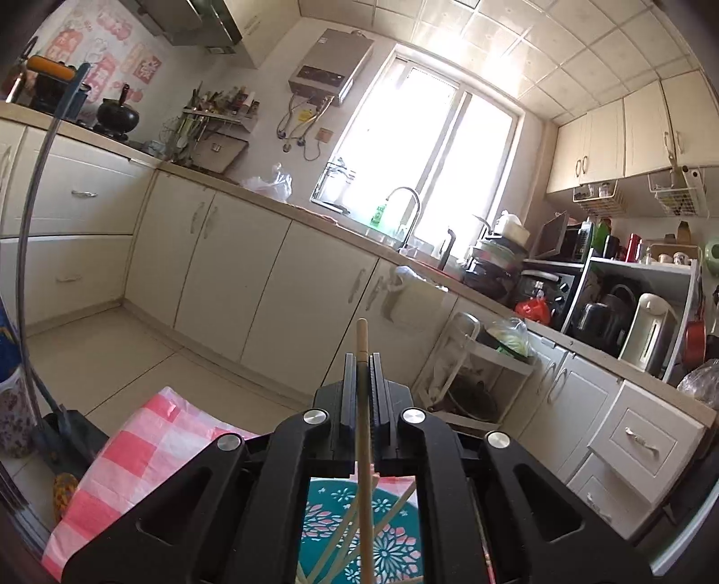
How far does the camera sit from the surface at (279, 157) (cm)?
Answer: About 149.6 centimeters from the camera.
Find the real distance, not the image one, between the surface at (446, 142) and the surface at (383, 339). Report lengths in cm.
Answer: Roughly 139.7 centimeters in a straight line.
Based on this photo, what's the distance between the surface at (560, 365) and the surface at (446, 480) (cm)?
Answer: Close to 108.2 centimeters.
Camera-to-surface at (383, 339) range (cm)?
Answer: Roughly 111.2 centimeters.
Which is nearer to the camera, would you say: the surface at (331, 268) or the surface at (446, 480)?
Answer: The surface at (446, 480), I think.
